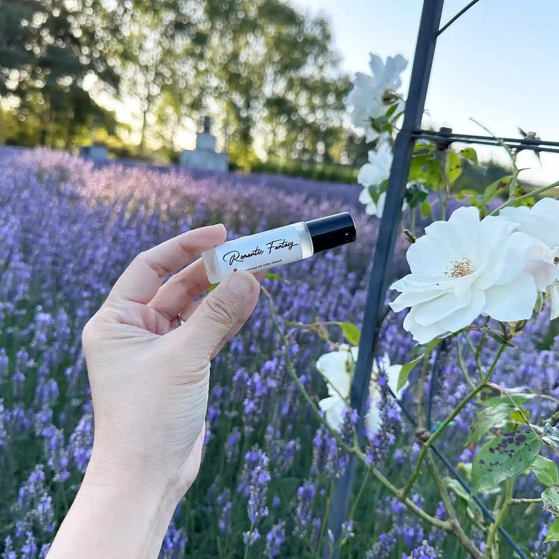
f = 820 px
The point at x=173, y=313 sits 50 cm from the camera.
Straight-line distance, the black bottle cap located at x=331, y=231 to the point at x=413, y=160: 6 cm.
The Euclidean distance from the point at x=479, y=248 to the point at x=173, y=313 measures 21 cm.
